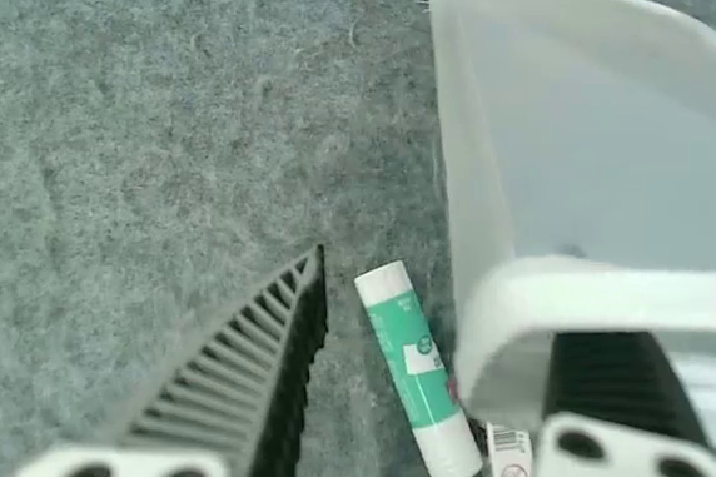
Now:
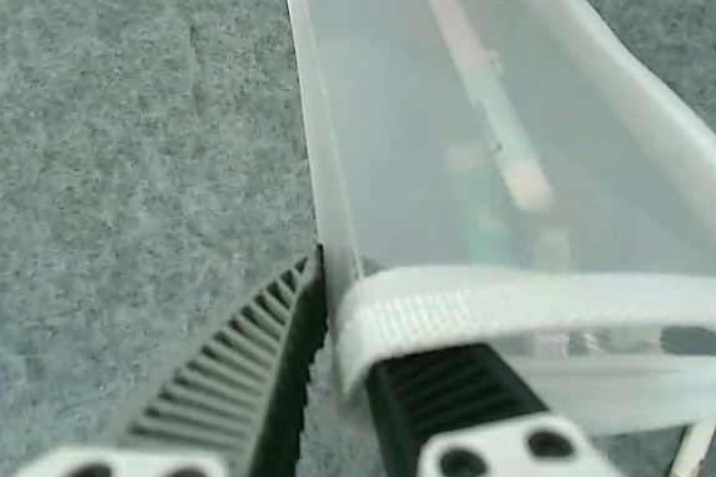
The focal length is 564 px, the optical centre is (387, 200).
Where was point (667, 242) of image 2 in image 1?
hidden
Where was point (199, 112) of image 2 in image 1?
[56, 267]
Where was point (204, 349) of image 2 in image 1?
on the gripper
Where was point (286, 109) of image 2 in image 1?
[164, 250]
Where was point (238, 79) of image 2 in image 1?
[104, 223]
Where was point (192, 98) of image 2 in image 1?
[47, 252]
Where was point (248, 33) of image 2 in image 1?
[115, 169]
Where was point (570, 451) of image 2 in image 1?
on the gripper
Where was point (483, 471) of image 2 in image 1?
on the gripper
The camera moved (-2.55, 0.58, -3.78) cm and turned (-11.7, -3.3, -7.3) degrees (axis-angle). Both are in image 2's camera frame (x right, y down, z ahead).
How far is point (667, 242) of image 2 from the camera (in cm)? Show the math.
Same point in image 1: hidden, so can't triangulate
Depth ≈ 23.5 cm
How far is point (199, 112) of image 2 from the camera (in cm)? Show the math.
Same point in image 1: (56, 267)
Lens distortion: small
Corrected for the turn = (56, 267) rotated by (11.7, 3.3, 7.3) degrees = (99, 112)
Disparity in x = 99 - 199 = -100 px
Pixels from centre = 99 - 387 = -288 px
Depth = (focal length · move right - pixels from centre · move ahead) / disparity = (564 · (-2.55) - (-288) · (-3.78)) / (-100) = (-1438.2 - 1088.64) / (-100) = -2526.84 / (-100) = 25.3 cm
